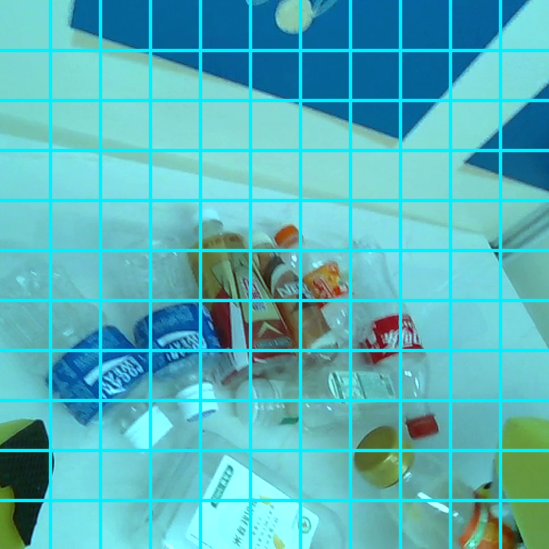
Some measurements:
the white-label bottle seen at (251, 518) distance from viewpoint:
31 centimetres
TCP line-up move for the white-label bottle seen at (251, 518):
1 centimetre to the left / 22 centimetres down
